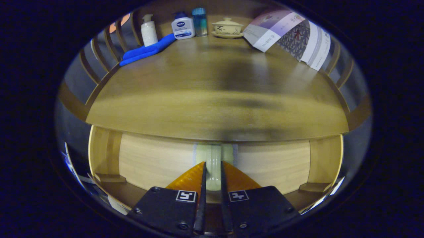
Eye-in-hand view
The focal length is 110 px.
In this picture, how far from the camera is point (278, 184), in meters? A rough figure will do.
Maybe 0.15 meters.
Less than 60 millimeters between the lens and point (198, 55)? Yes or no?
No
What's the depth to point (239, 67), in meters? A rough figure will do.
Depth: 0.13 meters.
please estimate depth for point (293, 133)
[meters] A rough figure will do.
0.08 meters or so.
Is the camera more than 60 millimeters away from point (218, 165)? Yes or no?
Yes
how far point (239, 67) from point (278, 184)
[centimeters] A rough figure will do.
About 26 centimeters apart.
